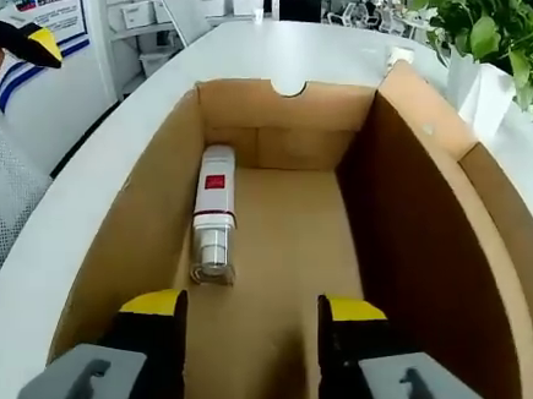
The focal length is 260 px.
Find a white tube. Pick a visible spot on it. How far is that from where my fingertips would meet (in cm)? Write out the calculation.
Where the fingertips would meet: pixel (274, 279), depth ≈ 12.8 cm
White tube: pixel (212, 229), depth ≈ 16.1 cm
Ahead = object depth - fingertip depth = 16.1 - 12.8 = 3.3 cm
Right of the fingertips ≈ -3.7 cm
Down from the fingertips ≈ -2.0 cm
Total distance = √(ahead² + right² + down²) = √(3.3² + (-3.7)² + (-2.0)²) = 5.3 cm
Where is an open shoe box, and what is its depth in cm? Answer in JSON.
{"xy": [407, 207], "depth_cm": 13.7}
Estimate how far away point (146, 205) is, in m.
0.124
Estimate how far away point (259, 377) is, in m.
0.112
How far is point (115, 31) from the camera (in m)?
1.825
